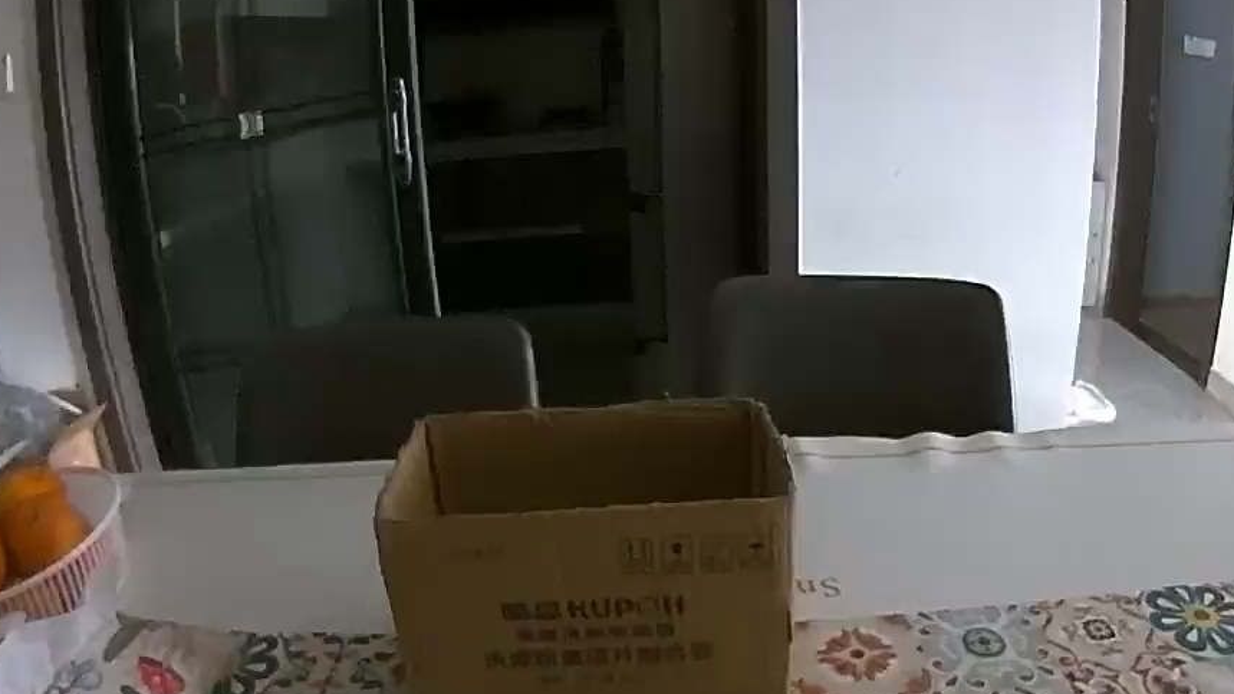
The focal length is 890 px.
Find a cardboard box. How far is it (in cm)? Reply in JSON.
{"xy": [598, 563], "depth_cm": 47.3}
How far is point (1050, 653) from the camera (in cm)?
57.8
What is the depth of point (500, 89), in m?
1.731
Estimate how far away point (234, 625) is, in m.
0.613
